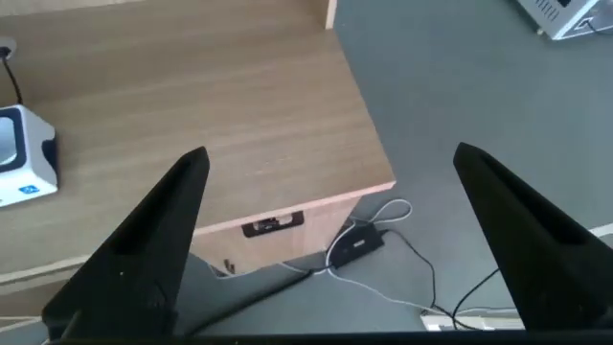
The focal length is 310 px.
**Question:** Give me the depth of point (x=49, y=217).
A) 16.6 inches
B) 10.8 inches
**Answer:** A

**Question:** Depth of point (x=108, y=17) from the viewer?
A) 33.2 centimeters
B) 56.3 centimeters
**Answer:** B

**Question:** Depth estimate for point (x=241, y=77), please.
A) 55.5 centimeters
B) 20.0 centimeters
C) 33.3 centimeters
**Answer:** A

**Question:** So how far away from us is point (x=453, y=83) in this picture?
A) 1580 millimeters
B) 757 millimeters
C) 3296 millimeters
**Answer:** A

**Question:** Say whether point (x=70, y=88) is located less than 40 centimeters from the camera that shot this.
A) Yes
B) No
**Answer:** B

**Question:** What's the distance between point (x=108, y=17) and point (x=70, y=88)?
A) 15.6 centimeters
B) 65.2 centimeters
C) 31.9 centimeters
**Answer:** A

